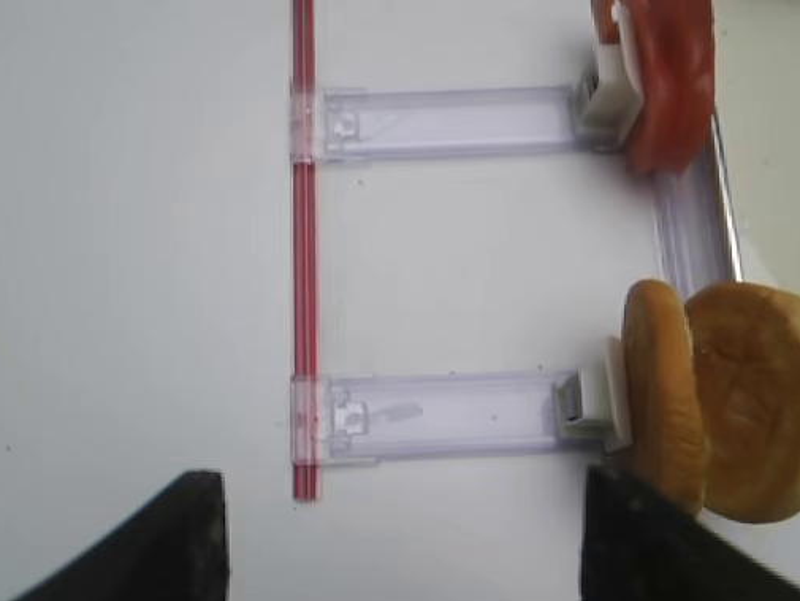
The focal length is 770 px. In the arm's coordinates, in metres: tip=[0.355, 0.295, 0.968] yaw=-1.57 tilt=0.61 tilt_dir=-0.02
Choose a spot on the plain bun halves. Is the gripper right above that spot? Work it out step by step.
Plain bun halves: at (739, 405)
Spot straight below the gripper: (391, 528)
Error right in the picture ≈ 0.125 m
Error up in the picture ≈ 0.043 m
Picture right, in the arm's axes = (cos(yaw), sin(yaw)) = (cos(-1.57), sin(-1.57)) = (0.001, -1.000)
Picture up, in the arm's axes = (-sin(yaw), cos(yaw)) = (1.000, 0.001)
Move = error right · picture right + error up · picture up = 0.125 · (0.001, -1.000) + 0.043 · (1.000, 0.001) = (0.043, -0.125) m
New position = tip + move = (0.355, 0.295) + (0.043, -0.125) = (0.398, 0.170) m
Length of the move = √(0.043² + (-0.125)²) = 0.132 m
Lined up (within 0.02 m)? 0.132 ≥ 0.02, so no
